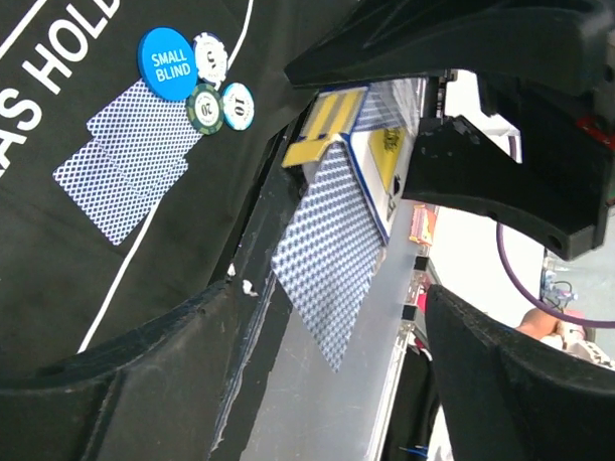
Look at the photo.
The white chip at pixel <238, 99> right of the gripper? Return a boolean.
false

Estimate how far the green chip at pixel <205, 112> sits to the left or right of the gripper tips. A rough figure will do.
Measured sideways from the fingers, the position of the green chip at pixel <205, 112> is 10 cm to the left.

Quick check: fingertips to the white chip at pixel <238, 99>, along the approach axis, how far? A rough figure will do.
Along the tool axis, the white chip at pixel <238, 99> sits beyond the tool tip by 26 cm.

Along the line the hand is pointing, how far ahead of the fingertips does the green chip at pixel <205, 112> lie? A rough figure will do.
Only counting the approach direction, the green chip at pixel <205, 112> is forward of the fingertip plane by 22 cm.

